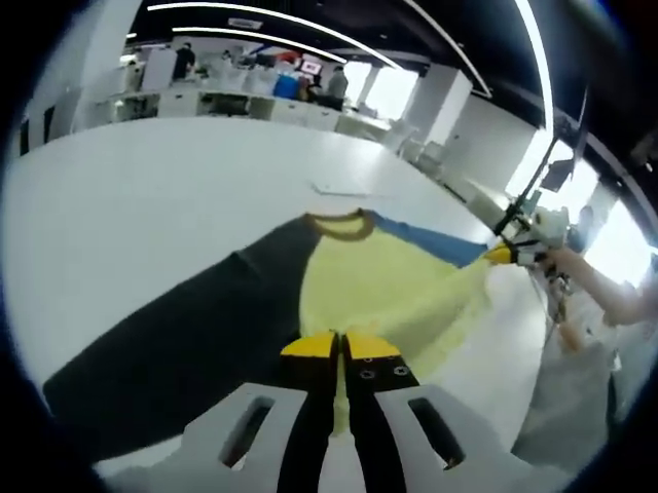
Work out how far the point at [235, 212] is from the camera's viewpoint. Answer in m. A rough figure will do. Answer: 0.30
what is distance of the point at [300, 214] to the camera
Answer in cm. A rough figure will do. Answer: 35
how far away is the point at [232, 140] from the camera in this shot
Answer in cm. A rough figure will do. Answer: 52
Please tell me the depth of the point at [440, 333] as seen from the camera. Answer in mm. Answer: 233
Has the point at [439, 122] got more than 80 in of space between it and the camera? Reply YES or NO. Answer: YES
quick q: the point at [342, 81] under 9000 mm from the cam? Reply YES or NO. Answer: YES
